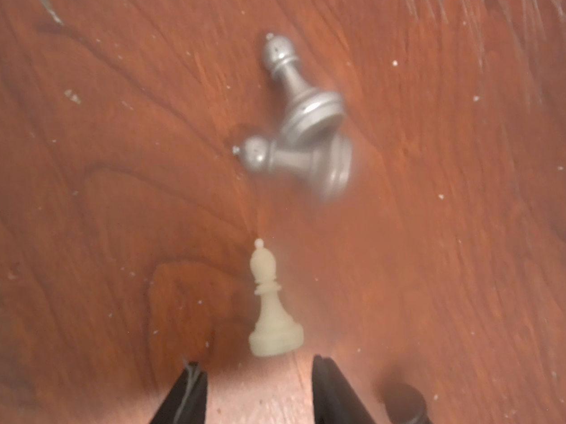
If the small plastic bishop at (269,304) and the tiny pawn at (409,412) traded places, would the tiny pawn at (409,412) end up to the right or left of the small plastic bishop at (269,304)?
Left
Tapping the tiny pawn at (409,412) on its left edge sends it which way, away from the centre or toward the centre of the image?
Away from the centre
